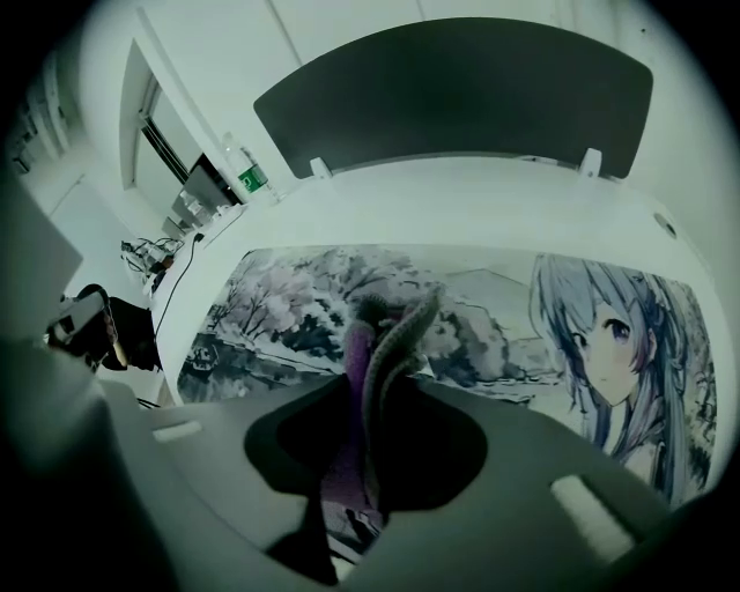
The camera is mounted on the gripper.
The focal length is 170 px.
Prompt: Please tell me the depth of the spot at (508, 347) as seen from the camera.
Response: 4.2 in

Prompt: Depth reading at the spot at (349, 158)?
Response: 13.5 in

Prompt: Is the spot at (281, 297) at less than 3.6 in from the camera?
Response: no

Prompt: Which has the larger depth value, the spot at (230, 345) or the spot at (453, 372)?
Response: the spot at (230, 345)

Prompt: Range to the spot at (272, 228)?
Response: 13.1 in

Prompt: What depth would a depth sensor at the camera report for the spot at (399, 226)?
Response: 8.2 in

